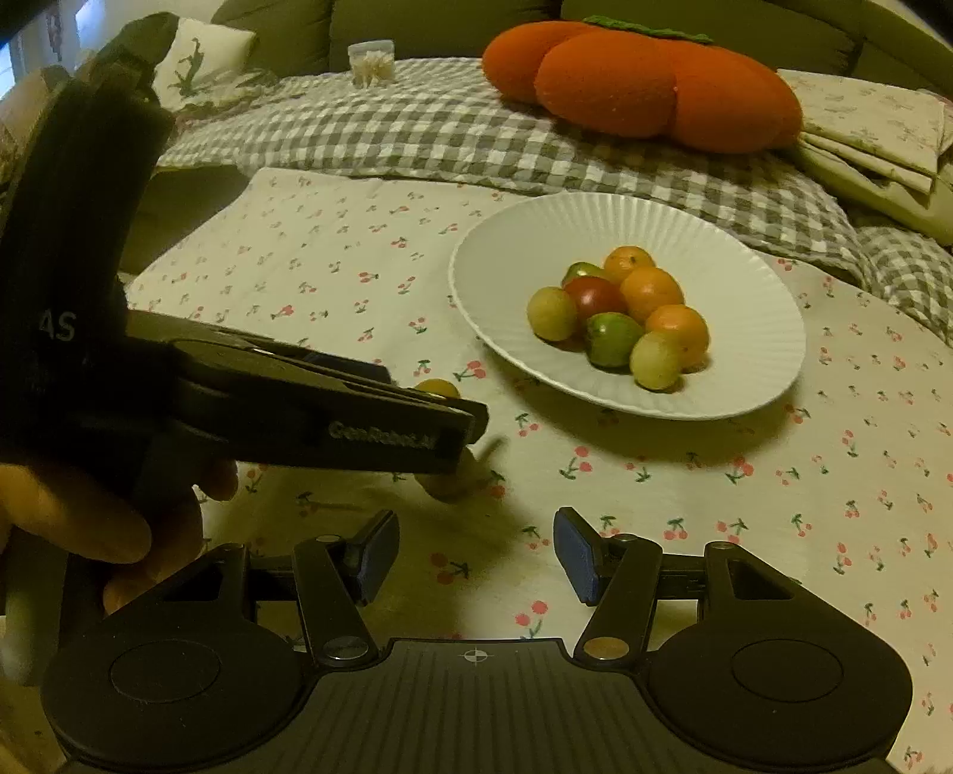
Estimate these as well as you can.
- In the wrist camera's frame, what's the left/right, up/down and forward/back translation from the yellow-green fruit at (x=551, y=310) to the white ribbed plate at (x=521, y=251)?
- left by 7 mm / up by 54 mm / forward by 63 mm
- Is the yellow-green fruit at (x=551, y=310) wider than 10 mm in width? True or false?
- true
